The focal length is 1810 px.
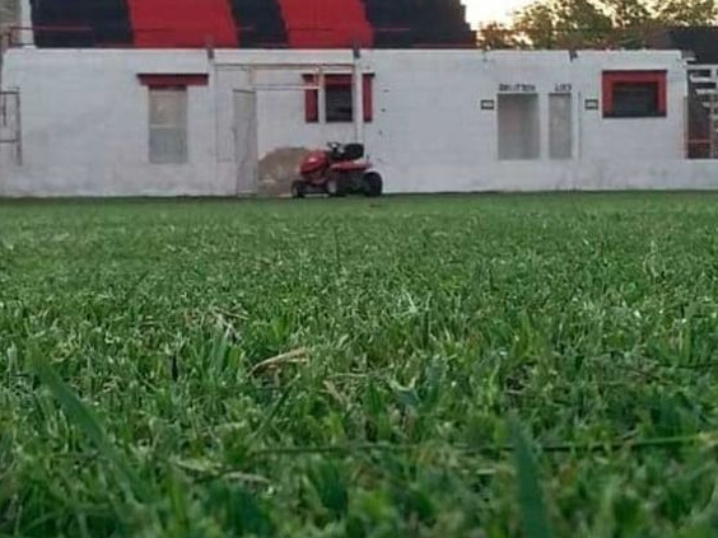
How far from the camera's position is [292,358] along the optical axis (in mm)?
2512

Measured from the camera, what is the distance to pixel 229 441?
1.71m

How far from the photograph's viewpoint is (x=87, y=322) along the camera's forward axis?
11.0 feet

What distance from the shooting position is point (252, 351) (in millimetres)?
2701

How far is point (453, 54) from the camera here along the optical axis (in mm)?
28687

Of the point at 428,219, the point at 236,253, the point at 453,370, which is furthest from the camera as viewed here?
the point at 428,219

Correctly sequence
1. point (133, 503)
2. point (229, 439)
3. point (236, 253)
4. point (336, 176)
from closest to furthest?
point (133, 503)
point (229, 439)
point (236, 253)
point (336, 176)

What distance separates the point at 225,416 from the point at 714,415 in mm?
521

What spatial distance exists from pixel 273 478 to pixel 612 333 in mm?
1343

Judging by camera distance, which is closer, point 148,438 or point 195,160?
point 148,438

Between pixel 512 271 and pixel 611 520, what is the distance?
12.9 ft

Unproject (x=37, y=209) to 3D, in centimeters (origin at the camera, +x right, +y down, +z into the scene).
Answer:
(-341, -63, 1906)

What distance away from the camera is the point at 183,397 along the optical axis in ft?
6.89

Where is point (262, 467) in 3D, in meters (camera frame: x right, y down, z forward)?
(-0.08, 0.17, 1.57)

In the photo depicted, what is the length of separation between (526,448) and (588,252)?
5.20 meters

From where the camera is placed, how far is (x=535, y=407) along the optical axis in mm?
1948

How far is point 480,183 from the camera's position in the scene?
27991mm

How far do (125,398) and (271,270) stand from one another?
346 cm

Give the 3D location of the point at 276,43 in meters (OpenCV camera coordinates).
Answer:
(-1.40, -3.85, 30.77)

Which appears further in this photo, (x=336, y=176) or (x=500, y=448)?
(x=336, y=176)

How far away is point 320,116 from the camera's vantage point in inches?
1113

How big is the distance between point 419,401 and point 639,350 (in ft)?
1.87

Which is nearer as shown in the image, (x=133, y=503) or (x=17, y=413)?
(x=133, y=503)
